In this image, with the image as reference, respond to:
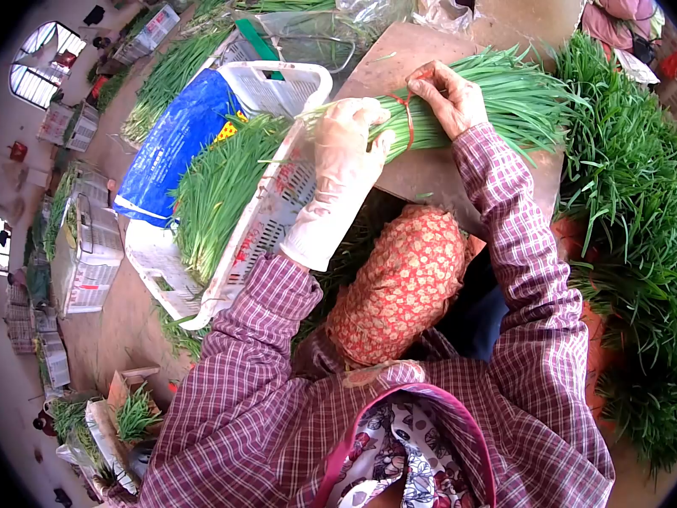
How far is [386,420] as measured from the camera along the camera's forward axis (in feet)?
0.714

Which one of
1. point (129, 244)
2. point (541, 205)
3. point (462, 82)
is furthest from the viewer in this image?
point (129, 244)

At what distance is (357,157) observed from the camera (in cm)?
25.4

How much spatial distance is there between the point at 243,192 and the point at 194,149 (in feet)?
0.903

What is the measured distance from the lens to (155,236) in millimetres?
709

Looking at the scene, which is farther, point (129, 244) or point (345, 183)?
point (129, 244)

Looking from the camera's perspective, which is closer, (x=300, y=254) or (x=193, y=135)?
(x=300, y=254)

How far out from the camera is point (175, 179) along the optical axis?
693mm

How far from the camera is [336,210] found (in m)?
0.280

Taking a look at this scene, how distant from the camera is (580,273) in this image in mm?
513

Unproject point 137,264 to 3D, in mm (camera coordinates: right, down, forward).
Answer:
(-581, 28, 583)

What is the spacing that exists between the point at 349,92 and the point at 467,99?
267mm

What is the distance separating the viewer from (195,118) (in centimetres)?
64.3

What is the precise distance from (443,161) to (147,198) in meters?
0.809

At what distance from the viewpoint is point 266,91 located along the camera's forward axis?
2.241 feet

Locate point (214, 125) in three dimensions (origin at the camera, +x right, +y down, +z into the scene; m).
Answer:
(-0.421, -0.430, 0.729)

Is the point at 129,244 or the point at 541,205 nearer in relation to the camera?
the point at 541,205

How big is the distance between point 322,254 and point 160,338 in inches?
44.51

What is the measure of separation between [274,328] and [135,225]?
674 mm

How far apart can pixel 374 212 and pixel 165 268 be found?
0.634 m

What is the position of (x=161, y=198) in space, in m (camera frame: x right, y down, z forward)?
(-0.570, -0.177, 0.682)

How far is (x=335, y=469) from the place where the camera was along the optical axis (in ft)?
0.397

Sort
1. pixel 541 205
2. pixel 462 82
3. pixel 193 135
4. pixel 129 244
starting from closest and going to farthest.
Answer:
pixel 462 82 → pixel 541 205 → pixel 129 244 → pixel 193 135
